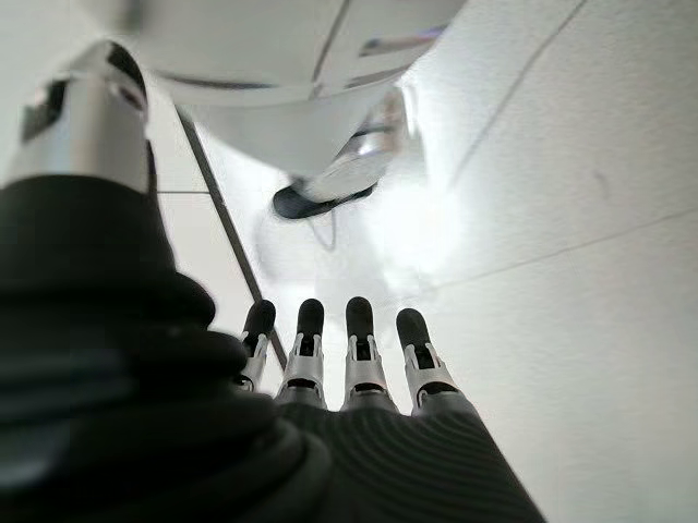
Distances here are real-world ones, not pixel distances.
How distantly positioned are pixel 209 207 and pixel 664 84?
2.398 ft

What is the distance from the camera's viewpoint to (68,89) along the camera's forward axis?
0.213ft

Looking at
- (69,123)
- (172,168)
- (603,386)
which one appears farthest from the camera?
(603,386)

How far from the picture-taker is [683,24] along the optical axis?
1.729ft

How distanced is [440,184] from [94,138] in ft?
1.92

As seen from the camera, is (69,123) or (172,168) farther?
(172,168)

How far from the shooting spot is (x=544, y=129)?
56.2 cm

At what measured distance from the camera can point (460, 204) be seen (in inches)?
23.31

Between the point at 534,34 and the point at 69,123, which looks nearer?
the point at 69,123

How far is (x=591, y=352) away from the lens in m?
0.61

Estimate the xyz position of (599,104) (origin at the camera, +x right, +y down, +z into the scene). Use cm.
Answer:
(42.5, -21.5, 55.0)

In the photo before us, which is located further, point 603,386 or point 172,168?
point 603,386

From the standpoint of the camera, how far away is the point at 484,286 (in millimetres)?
609

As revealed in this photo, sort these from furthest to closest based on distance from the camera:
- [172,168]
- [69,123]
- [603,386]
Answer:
1. [603,386]
2. [172,168]
3. [69,123]

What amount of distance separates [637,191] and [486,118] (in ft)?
0.87

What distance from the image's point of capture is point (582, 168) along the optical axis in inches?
22.24

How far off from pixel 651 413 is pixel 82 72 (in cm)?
88.2

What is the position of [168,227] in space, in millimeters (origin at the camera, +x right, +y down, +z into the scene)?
(-193, -17, 418)

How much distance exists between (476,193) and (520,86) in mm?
177

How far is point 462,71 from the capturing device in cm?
56.4

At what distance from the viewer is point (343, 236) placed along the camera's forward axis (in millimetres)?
621

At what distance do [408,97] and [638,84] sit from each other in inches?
13.63

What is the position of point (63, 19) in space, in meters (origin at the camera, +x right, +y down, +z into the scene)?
(-0.282, -0.238, 0.373)
